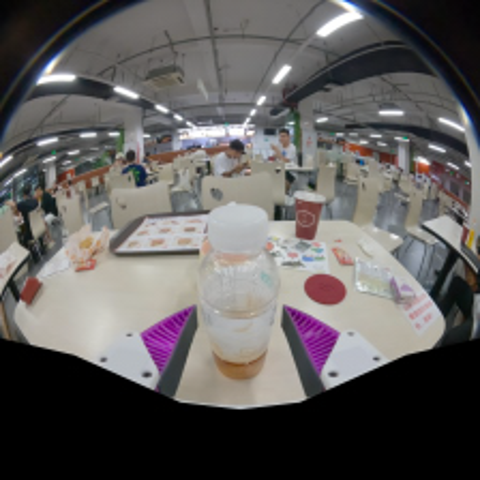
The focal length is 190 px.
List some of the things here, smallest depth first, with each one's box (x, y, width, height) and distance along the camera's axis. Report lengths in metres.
1. red round coaster: [304, 274, 43, 30]; 0.340 m
2. red sauce packet: [75, 259, 21, 13]; 0.390 m
3. red sauce packet: [332, 246, 22, 20]; 0.436 m
4. red paper cup: [294, 191, 32, 49]; 0.472 m
5. brown serving tray: [109, 210, 101, 47]; 0.601 m
6. beige chair: [111, 182, 60, 47]; 0.830 m
7. beige chair: [201, 171, 73, 50]; 0.857 m
8. beige chair: [351, 178, 52, 75]; 1.333 m
9. beige chair: [251, 161, 34, 45]; 1.781 m
10. beige chair: [315, 165, 21, 54]; 1.788 m
11. beige chair: [109, 171, 28, 20]; 1.927 m

